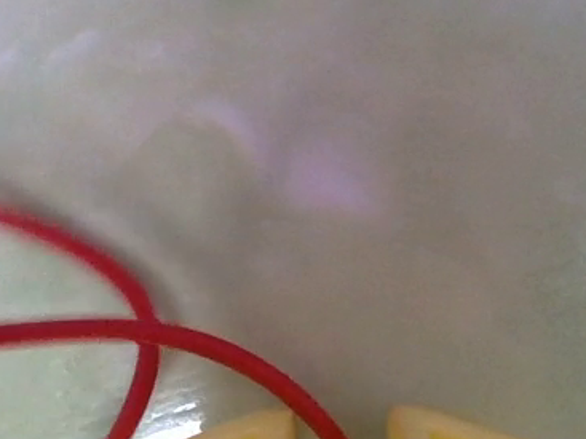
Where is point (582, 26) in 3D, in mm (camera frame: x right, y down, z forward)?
(36, -24, 74)

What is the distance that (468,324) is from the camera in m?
0.086

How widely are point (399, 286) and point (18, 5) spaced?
0.065 meters

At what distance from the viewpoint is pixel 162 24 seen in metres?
0.083

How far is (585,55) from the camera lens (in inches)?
2.95

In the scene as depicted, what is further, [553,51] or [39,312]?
[39,312]

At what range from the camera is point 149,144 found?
0.286ft

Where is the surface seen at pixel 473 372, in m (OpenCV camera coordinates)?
(0.026, 0.022, 0.088)

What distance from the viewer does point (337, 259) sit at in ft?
0.285

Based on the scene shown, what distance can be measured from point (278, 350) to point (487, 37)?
0.052 metres

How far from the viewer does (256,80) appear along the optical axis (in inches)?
3.25

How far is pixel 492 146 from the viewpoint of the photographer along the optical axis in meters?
0.080

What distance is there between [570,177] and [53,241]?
7.3 centimetres

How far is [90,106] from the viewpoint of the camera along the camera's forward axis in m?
0.087

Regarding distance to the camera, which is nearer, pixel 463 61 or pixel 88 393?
pixel 463 61

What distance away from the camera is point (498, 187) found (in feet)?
0.265

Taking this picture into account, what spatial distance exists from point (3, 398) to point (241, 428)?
1.66 inches

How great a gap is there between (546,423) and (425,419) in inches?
0.74

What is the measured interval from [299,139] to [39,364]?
5.4 centimetres

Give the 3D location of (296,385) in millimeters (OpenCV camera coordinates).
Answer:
(1, 24, 92)
